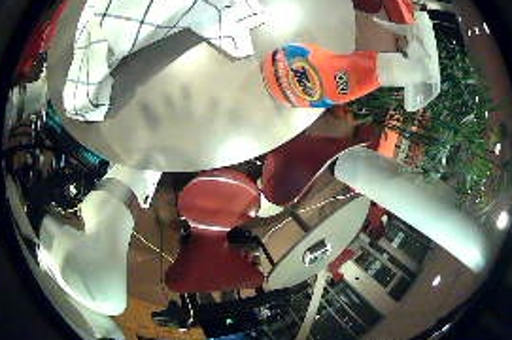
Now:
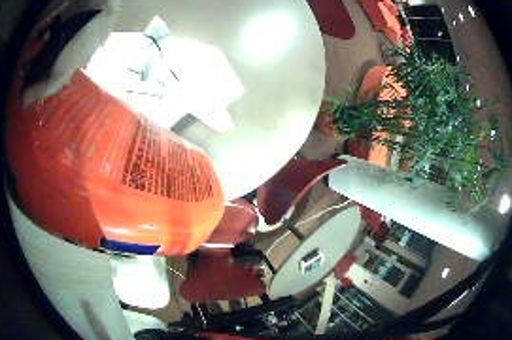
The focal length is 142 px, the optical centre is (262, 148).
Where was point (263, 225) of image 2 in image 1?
[265, 209]
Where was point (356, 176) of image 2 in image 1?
[365, 166]
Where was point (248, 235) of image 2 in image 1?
[247, 218]
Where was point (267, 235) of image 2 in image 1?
[267, 220]
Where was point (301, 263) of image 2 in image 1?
[305, 254]
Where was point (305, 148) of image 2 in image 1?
[315, 130]
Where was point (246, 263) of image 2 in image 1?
[241, 249]
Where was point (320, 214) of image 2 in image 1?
[323, 203]
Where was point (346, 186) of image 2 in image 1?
[353, 176]
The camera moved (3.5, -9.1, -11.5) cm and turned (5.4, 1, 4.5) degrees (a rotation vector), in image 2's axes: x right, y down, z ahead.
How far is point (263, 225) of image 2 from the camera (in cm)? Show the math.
Same point in image 1: (265, 209)
Lens distortion: too large to triangulate
Depth by eye ~ 159.1 cm
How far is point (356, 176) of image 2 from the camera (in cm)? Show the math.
Same point in image 1: (365, 166)
Lens distortion: too large to triangulate
Depth by eye ~ 149.1 cm
